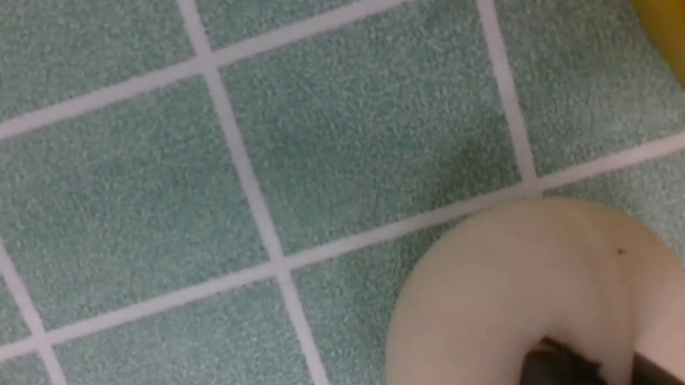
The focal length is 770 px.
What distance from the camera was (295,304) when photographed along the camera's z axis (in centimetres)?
14.5

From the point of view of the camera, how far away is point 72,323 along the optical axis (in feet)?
0.470

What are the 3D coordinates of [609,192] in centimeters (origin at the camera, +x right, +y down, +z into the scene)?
(4.8, 0.0, 14.4)

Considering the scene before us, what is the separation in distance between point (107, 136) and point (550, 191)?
80mm

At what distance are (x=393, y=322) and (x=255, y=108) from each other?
0.045 meters

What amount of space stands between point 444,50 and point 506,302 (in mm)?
46

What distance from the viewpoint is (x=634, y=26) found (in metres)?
0.138

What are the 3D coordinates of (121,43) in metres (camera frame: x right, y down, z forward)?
(-0.038, -0.026, 0.133)

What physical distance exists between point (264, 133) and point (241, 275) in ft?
0.089

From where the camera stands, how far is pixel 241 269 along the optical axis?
0.143m

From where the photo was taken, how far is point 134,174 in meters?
0.138

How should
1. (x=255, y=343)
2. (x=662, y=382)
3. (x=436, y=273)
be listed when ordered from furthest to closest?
1. (x=255, y=343)
2. (x=436, y=273)
3. (x=662, y=382)

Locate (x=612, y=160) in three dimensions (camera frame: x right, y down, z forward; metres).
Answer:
(0.048, -0.006, 0.143)

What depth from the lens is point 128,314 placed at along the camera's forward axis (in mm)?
143

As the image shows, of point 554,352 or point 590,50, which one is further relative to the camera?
point 590,50

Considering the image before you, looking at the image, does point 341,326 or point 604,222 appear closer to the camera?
point 604,222

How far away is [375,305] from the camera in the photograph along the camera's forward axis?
0.479 ft

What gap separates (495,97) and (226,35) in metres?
0.048

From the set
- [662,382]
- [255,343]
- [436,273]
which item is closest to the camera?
[662,382]

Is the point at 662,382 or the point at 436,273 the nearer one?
the point at 662,382

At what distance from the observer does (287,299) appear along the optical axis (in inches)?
5.70

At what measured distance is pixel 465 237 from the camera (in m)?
0.126
